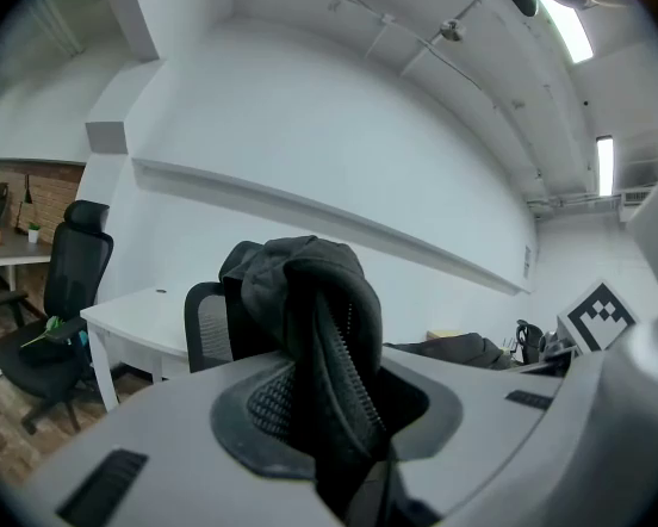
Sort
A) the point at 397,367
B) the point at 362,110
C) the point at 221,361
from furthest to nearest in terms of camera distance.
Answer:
the point at 362,110, the point at 221,361, the point at 397,367

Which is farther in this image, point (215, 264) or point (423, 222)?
point (423, 222)

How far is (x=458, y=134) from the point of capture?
136.1 centimetres

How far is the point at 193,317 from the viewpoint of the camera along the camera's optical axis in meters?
0.423

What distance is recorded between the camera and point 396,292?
1.335 meters

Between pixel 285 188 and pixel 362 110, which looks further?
pixel 362 110

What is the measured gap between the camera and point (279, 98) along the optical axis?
842mm

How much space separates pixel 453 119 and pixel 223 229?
234.9 centimetres

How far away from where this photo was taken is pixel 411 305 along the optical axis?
1.401 metres

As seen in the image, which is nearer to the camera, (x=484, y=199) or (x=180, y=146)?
(x=180, y=146)

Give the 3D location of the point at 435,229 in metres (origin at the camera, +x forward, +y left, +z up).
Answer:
(1.263, -0.829, 0.262)

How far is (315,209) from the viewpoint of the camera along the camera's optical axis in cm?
108.2

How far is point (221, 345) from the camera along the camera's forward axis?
46.0 centimetres

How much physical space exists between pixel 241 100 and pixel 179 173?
1.849 feet

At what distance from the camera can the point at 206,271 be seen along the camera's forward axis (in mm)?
917

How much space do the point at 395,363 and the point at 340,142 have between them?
1.209 meters

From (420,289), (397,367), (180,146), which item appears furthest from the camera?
(420,289)

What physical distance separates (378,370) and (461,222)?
70.81 inches

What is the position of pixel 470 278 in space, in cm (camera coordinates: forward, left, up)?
(166.8, -154.1, -17.0)

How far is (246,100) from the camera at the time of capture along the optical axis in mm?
782

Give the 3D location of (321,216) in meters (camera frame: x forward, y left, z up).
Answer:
(1.110, 0.049, 0.298)

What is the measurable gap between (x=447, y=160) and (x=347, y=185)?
109.7cm

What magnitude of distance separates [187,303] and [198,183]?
2.720 ft
